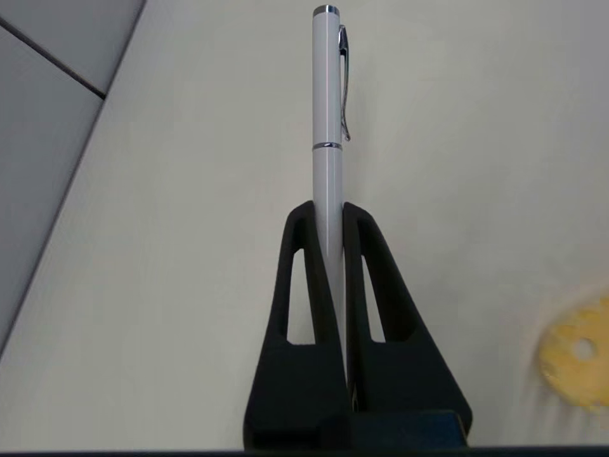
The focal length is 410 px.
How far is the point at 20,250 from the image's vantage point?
0.718 feet

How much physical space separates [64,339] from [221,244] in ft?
0.338

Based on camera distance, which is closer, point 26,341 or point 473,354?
point 473,354

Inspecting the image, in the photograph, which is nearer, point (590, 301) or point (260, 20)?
point (590, 301)

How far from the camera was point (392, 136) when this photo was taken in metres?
0.209

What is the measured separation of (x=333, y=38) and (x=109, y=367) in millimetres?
197

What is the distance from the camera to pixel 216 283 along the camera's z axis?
0.213 meters

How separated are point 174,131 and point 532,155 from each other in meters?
0.187

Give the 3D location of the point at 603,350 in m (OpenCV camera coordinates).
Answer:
(0.125, 0.051, 0.170)

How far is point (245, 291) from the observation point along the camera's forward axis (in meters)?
0.210

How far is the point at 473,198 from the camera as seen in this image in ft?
0.653

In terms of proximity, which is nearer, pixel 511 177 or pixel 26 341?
pixel 511 177

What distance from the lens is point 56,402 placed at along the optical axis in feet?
0.713

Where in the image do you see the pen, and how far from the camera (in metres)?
(327, 113), 0.119 metres

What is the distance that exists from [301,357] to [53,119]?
20.4 cm

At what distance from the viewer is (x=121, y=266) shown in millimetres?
223

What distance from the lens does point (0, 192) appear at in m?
0.197

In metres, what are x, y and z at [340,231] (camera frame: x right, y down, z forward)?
(0.011, 0.001, 0.120)
